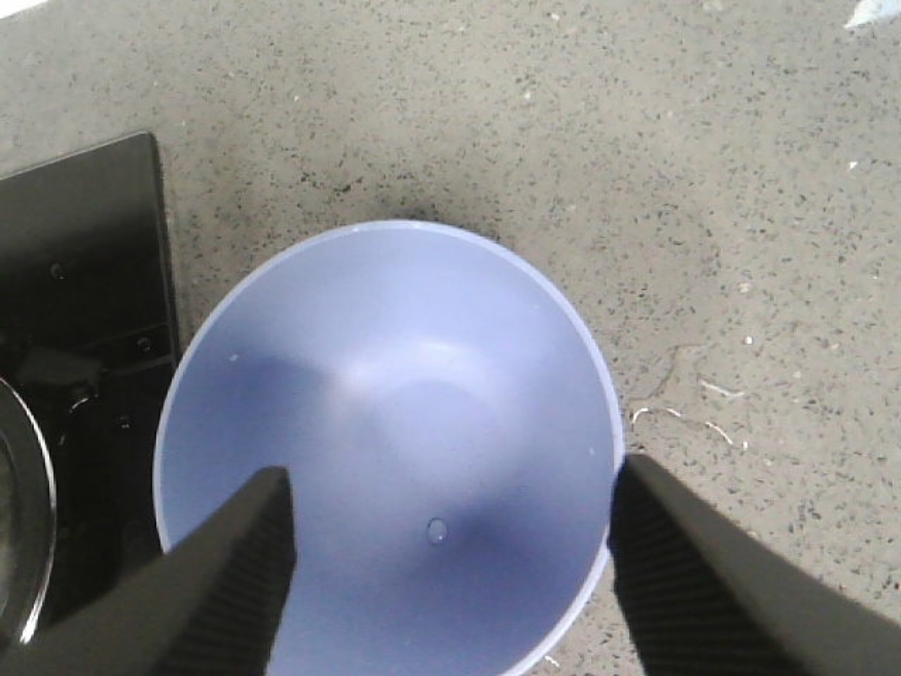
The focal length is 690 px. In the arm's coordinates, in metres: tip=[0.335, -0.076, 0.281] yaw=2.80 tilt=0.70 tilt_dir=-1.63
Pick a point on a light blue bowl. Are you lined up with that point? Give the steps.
Light blue bowl: pixel (396, 359)
Where the gripper would land if lowered straight down: (545, 522)
Error right in the picture ≈ -0.060 m
Error up in the picture ≈ 0.067 m
Picture right, in the arm's axes = (cos(yaw), sin(yaw)) = (cos(2.80), sin(2.80)) = (-0.942, 0.335)
Picture up, in the arm's axes = (-sin(yaw), cos(yaw)) = (-0.335, -0.942)
Move = error right · picture right + error up · picture up = -0.060 · (-0.942, 0.335) + 0.067 · (-0.335, -0.942) = (0.034, -0.083) m
Target = tip + move = (0.335, -0.076) + (0.034, -0.083) = (0.369, -0.159) m
Distance to move = √(0.034² + (-0.083)²) = 0.090 m
Lined up (within 0.02 m)? 0.090 ≥ 0.02, so no
